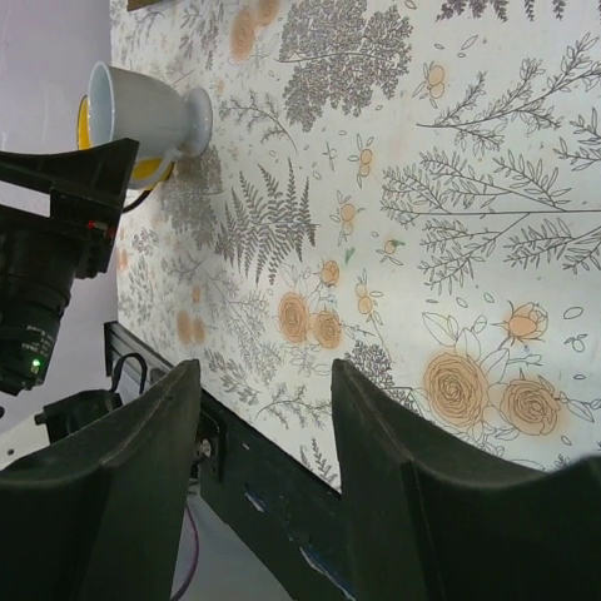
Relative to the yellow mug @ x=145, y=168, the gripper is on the right.
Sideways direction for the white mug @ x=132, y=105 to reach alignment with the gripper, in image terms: right.
